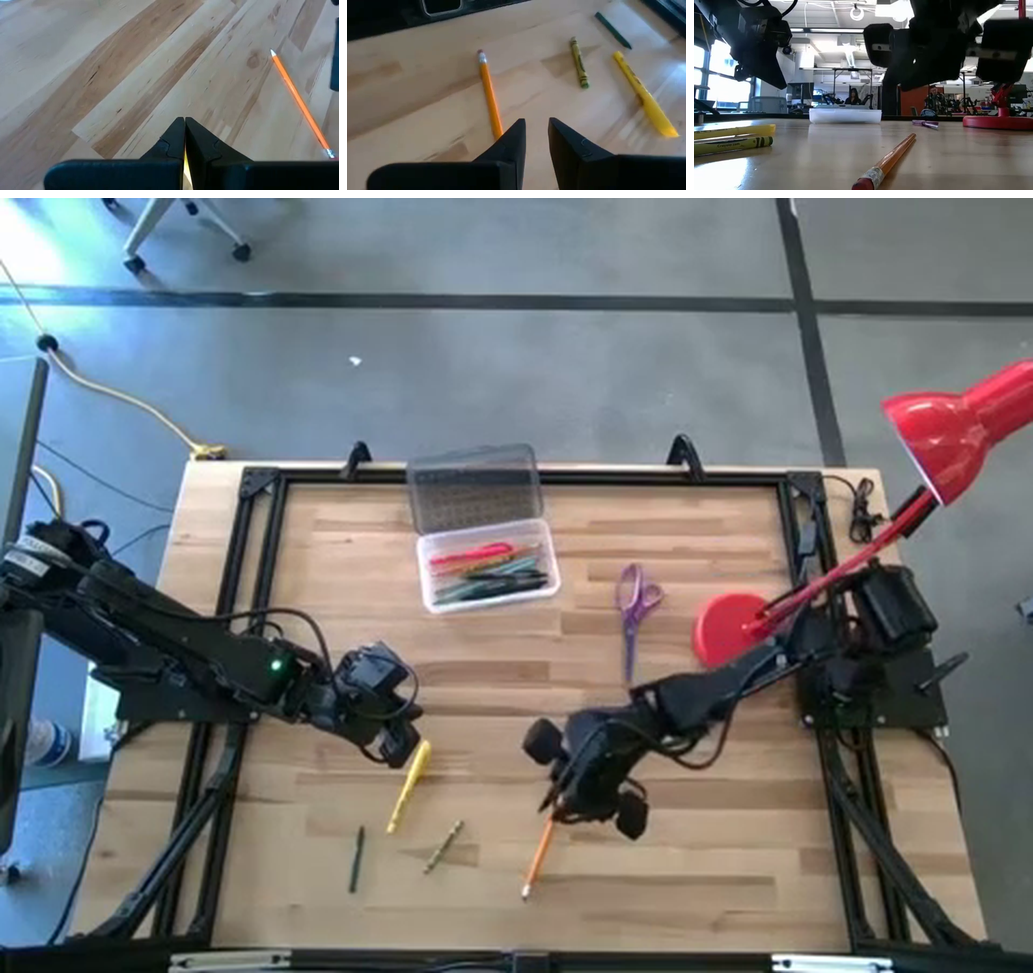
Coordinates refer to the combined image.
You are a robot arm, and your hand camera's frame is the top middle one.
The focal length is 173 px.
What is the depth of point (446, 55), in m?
0.180
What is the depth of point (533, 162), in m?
0.156
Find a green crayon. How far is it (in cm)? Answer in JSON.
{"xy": [579, 62], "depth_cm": 23.1}
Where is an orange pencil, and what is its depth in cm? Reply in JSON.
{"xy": [488, 90], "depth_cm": 17.3}
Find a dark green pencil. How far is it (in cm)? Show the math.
Pixel: (614, 30)
Endpoints: (596, 12), (630, 49)
Span in the image = sqrt((630 - 596)**2 + (49 - 12)**2) = 50 px
Physical span ~ 8.9 cm
Depth = focal length * physical span / span in the image = 173 * 8.9 / 50 = 30.8 cm
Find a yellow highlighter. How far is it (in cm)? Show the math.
Pixel: (644, 99)
Endpoints: (613, 53), (670, 137)
Span in the image = sqrt((670 - 613)**2 + (137 - 53)**2) = 102 px
Physical span ~ 13.5 cm
Depth = focal length * physical span / span in the image = 173 * 13.5 / 102 = 22.9 cm
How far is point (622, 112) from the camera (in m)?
0.218
